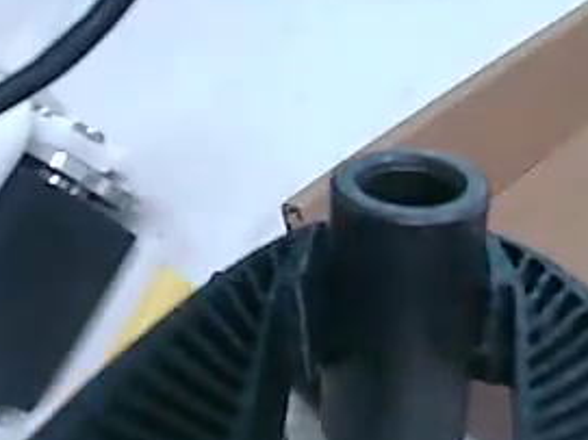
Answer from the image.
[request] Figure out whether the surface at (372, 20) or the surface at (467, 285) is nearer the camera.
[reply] surface at (467, 285)
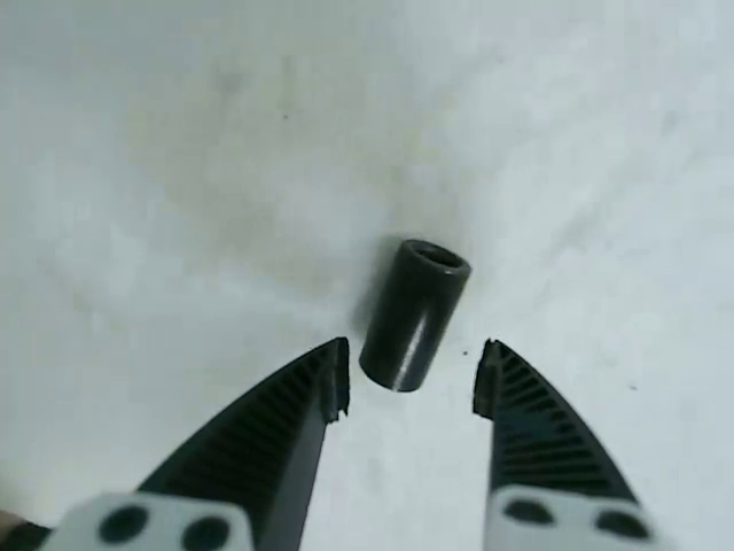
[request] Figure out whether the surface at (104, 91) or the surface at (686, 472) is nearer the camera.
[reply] surface at (104, 91)
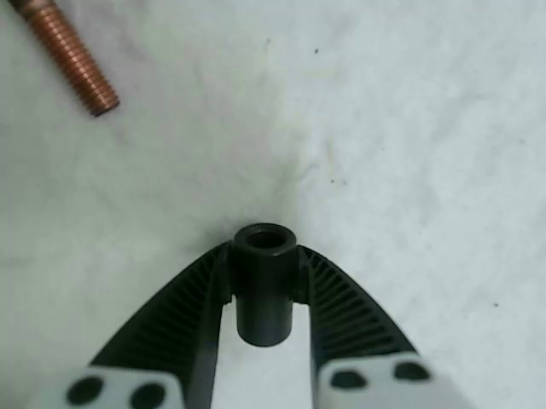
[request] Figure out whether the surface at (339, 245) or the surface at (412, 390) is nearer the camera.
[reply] surface at (412, 390)
